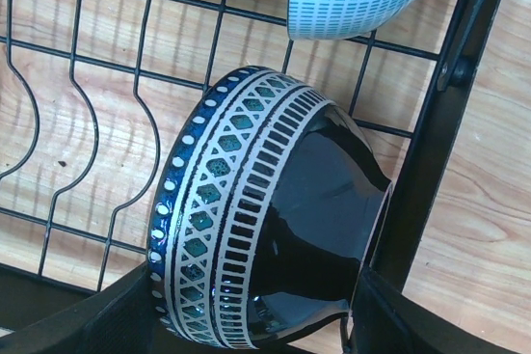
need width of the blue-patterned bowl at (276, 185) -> I'd say 6.7 centimeters.
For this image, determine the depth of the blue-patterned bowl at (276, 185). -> The depth is 11.0 centimeters.
